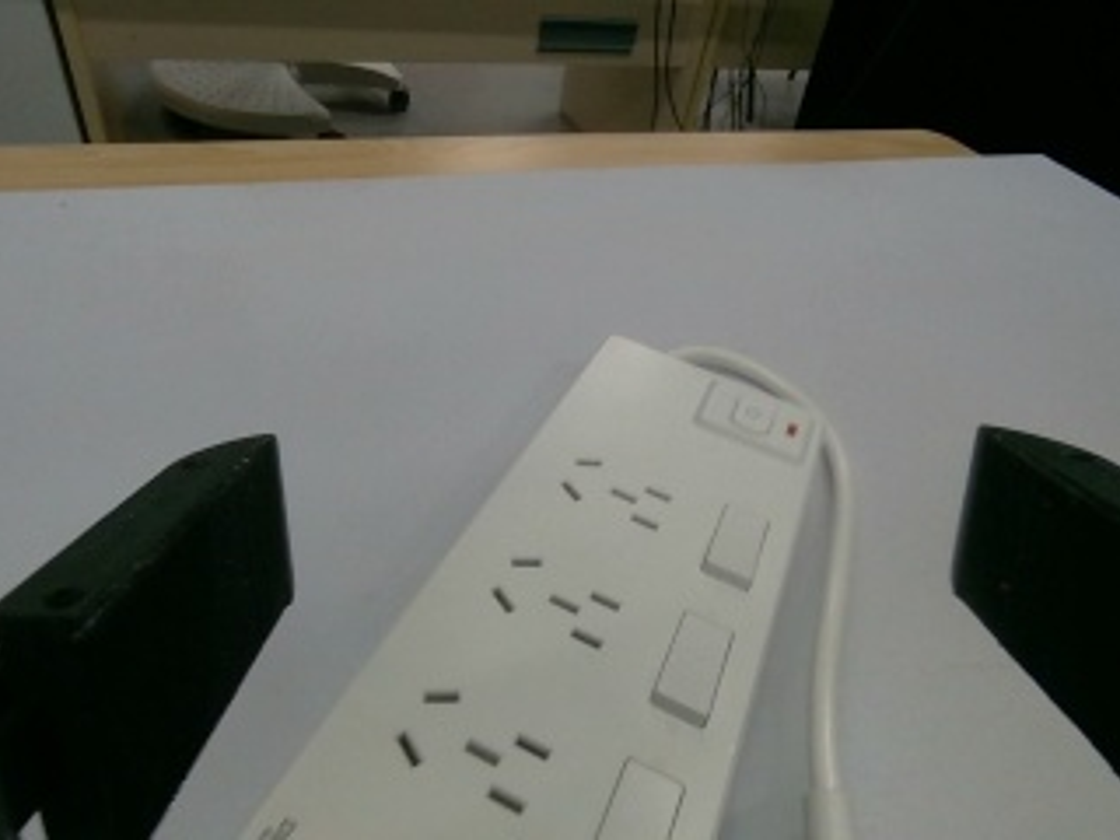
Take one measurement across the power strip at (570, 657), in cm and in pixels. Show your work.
Real span: about 8.5 cm
Endpoints: (443, 563), (730, 776)
Apparent span = sqrt((730 - 443)^2 + (776 - 563)^2) = 357 px
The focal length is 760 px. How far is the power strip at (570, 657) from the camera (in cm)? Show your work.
Depth = focal length * real span / apparent span = 760 * 8.5 / 357 = 18.1 cm
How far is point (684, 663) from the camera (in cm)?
18.6
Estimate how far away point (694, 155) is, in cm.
54.1
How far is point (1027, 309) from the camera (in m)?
0.405
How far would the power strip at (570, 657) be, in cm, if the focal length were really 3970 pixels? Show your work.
Depth = focal length * real span / apparent span = 3970 * 8.5 / 357 = 94.5 cm
